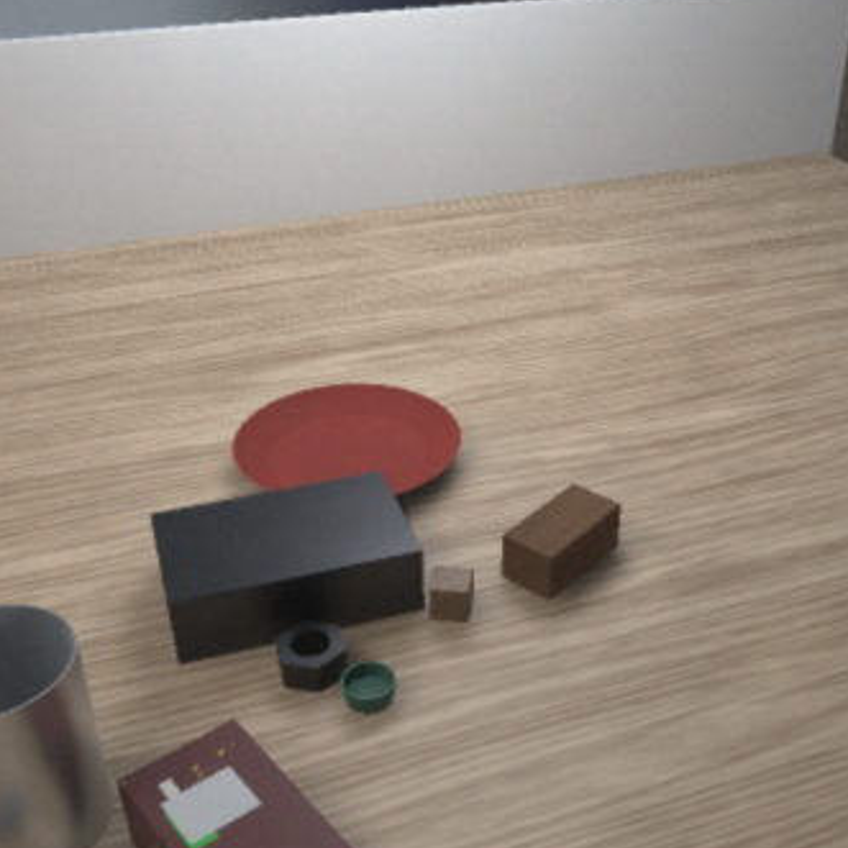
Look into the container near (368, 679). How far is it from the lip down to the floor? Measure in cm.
1
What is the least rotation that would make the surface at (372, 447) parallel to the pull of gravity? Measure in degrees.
90
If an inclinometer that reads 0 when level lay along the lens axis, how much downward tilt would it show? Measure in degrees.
31
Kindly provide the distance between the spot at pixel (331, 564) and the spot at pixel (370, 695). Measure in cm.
8
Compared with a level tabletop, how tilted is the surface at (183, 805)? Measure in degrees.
0
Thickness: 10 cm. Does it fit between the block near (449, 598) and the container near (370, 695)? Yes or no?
no
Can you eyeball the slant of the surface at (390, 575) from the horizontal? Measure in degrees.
90
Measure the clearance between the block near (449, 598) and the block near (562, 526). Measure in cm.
3
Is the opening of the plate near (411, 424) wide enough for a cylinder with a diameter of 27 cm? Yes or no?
no
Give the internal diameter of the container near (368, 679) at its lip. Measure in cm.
3
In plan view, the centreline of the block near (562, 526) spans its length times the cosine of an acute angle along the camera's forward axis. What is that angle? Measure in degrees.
43
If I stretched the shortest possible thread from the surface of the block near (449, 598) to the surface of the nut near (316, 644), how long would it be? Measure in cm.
6
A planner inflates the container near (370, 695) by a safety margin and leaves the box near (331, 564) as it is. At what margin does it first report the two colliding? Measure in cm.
5
